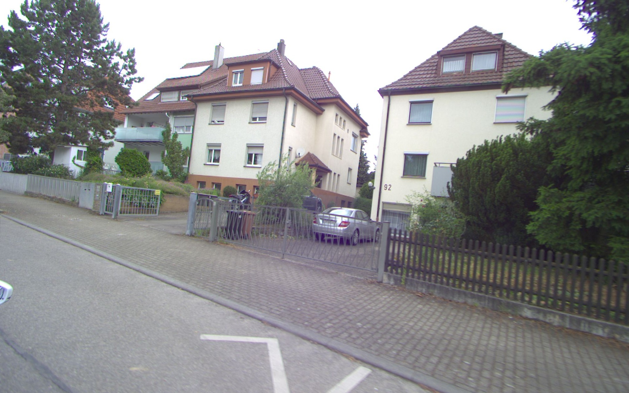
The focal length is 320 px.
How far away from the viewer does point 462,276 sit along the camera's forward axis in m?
6.06

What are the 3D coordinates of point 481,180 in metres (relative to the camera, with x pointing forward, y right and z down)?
(9.09, 4.64, -0.67)

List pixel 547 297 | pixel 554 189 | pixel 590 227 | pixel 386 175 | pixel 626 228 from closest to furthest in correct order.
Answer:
pixel 547 297, pixel 626 228, pixel 590 227, pixel 554 189, pixel 386 175

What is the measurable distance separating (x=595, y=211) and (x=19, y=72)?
27.6m

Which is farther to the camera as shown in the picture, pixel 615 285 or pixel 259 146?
pixel 259 146

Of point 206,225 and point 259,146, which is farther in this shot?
point 259,146

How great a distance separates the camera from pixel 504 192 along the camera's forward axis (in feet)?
27.3

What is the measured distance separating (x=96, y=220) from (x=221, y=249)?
5.79 meters

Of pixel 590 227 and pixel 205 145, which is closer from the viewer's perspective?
pixel 590 227

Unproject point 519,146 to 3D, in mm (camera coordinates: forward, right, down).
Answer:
(9431, 5930, -1651)

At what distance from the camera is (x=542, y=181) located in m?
8.59

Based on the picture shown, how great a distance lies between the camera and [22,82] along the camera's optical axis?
57.3ft

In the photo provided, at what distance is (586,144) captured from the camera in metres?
5.43

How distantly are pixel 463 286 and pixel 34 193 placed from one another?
1942 cm

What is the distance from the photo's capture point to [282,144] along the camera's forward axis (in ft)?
67.8

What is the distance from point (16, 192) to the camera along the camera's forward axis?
17103mm

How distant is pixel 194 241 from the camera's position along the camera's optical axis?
9147mm

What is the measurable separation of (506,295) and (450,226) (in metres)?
3.91

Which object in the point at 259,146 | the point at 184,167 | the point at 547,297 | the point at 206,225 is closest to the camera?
the point at 547,297

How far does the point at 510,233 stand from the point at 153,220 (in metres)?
12.4

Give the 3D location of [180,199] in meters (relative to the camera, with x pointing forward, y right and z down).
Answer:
(16.30, -6.83, -0.29)

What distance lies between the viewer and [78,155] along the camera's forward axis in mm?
20198

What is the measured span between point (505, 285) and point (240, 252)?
595 cm
